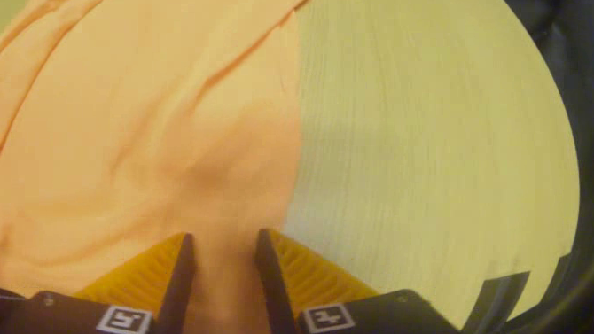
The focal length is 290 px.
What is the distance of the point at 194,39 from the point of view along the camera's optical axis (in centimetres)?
17.4

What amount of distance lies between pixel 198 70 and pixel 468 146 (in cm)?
20.9

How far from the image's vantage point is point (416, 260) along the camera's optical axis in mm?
155

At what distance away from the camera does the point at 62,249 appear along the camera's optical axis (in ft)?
0.36

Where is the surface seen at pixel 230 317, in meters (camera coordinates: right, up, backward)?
(-0.027, -0.090, -0.126)

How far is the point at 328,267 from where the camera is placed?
11.4 cm

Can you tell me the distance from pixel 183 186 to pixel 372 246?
11.1cm

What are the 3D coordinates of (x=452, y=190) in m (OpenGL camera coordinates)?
(0.109, -0.023, -0.177)

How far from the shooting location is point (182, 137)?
15.0 centimetres

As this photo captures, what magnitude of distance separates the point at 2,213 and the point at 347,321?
0.20m

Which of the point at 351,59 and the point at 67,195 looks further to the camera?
the point at 351,59

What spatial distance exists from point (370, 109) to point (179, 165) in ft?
0.42

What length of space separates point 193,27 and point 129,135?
0.11 meters

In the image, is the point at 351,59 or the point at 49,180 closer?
the point at 49,180

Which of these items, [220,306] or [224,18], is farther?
[224,18]

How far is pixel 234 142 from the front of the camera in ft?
0.52

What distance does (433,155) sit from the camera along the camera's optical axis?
18.3cm

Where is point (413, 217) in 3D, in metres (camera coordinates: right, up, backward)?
(0.073, -0.037, -0.164)

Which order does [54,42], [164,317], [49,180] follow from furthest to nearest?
[54,42], [49,180], [164,317]

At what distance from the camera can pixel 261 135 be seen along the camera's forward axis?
16.3 centimetres

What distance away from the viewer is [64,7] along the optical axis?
0.15m

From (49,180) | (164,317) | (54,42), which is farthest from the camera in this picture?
(54,42)

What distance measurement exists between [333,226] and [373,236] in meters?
0.03
